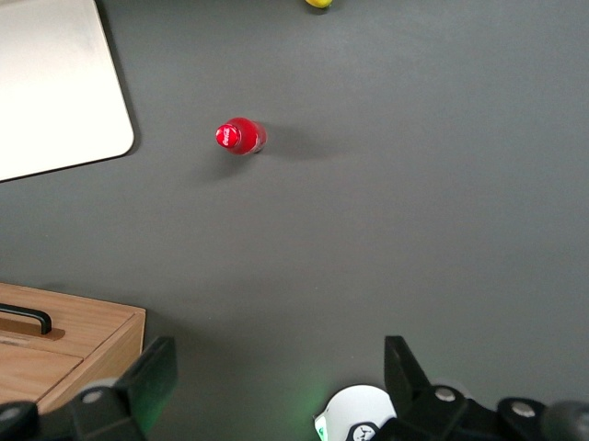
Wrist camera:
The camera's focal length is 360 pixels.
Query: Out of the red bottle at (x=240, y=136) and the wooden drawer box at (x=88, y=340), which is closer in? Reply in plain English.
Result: The red bottle, I think.
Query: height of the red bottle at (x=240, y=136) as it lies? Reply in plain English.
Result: I'd say 5.7 inches.
